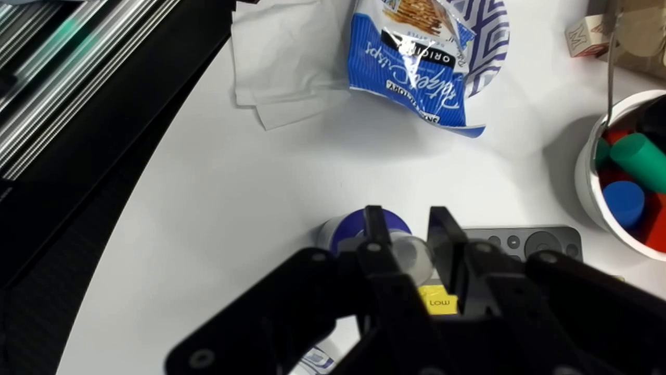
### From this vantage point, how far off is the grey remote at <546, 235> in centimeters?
Approximately 37.2 cm

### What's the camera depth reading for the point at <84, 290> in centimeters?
Approximately 108.7 cm

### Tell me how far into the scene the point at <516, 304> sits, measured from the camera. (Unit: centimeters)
Approximately 9.2 cm

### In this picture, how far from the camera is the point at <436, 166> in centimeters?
Approximately 37.4 cm

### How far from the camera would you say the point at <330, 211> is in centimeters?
Approximately 35.8 cm

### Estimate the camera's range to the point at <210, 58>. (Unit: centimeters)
Approximately 36.4 cm

